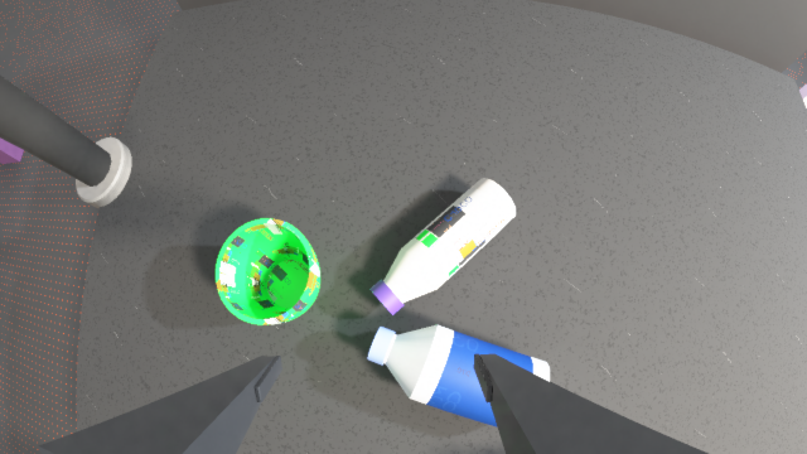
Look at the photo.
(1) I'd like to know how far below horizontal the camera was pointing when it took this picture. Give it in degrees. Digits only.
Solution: 74
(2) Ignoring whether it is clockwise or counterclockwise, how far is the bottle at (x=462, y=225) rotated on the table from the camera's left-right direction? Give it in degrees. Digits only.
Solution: 42
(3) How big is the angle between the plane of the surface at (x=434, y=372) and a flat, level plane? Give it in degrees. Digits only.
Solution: 7
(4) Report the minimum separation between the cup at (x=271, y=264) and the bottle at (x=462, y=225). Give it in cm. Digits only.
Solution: 4.2
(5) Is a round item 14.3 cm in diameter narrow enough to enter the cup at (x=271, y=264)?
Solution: No
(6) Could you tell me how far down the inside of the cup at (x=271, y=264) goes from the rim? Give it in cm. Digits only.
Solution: 7.3
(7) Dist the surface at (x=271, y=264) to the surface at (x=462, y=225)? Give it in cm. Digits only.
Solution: 18.0
